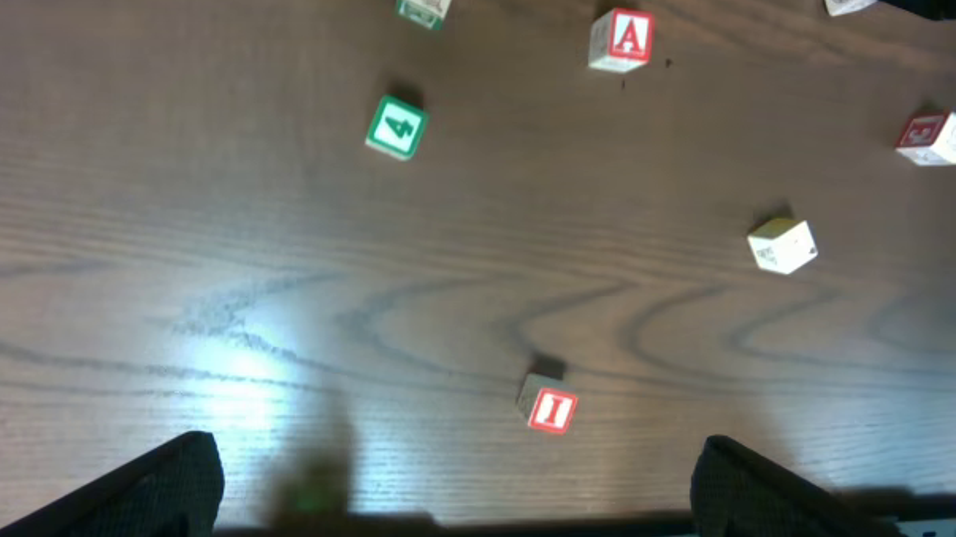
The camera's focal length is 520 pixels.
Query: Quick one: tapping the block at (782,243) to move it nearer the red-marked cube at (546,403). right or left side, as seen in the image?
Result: right
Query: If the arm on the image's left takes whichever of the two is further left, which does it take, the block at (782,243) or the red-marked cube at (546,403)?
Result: the red-marked cube
